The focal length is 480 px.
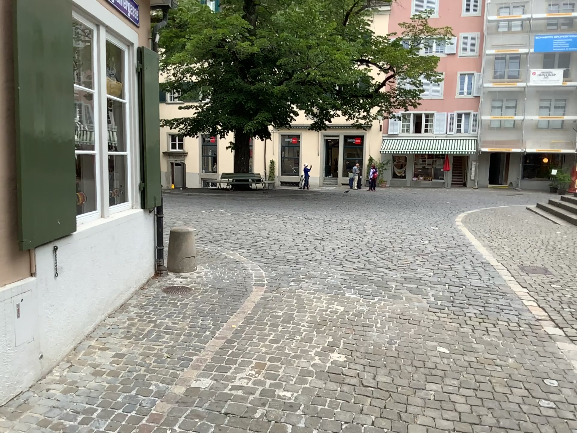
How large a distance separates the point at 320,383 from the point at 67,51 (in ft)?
8.42

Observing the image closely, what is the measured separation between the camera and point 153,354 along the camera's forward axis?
10.8ft

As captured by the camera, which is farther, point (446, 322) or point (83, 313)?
point (446, 322)

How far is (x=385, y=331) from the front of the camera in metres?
4.06

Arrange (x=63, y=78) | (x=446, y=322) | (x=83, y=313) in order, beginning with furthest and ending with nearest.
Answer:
1. (x=446, y=322)
2. (x=83, y=313)
3. (x=63, y=78)

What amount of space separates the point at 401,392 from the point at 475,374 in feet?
2.25

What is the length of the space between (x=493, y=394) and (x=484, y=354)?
0.71 metres

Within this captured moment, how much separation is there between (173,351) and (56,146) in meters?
1.57

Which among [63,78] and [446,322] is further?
[446,322]

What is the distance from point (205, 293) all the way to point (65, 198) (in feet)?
6.55

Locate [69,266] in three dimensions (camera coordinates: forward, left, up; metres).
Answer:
(3.16, 1.41, -0.33)

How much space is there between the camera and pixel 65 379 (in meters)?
2.86

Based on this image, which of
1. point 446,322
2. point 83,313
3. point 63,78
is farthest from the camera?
point 446,322

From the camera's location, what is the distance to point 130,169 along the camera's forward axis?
448cm

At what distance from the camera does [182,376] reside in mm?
3023

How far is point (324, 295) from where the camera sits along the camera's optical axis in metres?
4.95

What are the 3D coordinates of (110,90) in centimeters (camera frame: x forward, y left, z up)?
(397, 144, 105)

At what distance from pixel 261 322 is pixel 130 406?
1.59m

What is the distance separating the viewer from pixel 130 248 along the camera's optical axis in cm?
437

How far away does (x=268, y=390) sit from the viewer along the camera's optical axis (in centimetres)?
293

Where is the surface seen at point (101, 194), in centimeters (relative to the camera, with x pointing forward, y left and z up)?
(394, 150, 19)

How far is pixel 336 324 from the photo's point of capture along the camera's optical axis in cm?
416
